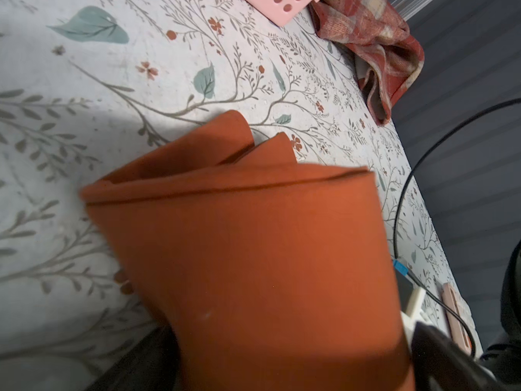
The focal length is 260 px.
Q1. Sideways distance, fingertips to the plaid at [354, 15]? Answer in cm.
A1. right 9.9

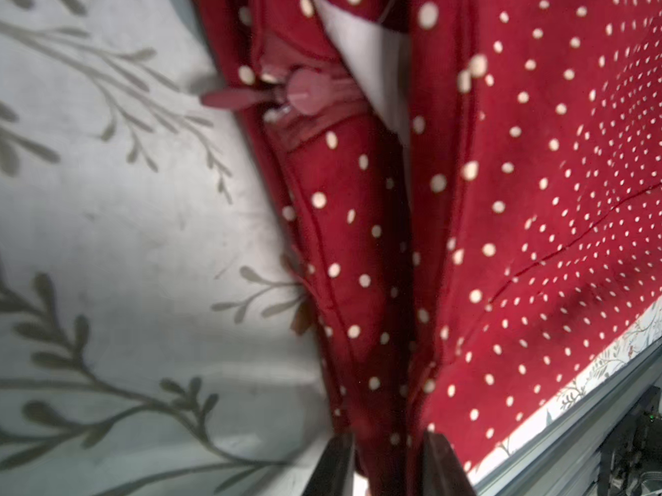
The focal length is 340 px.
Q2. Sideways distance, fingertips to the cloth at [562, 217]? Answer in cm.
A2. right 8.8

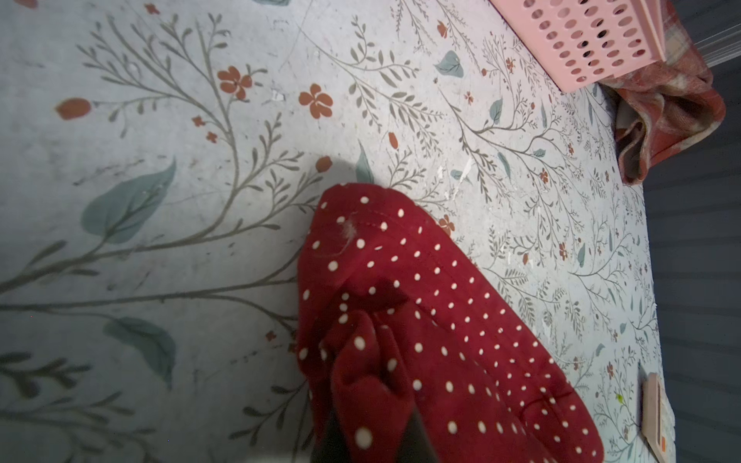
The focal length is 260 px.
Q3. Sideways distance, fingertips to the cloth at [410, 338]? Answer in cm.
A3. right 1.7

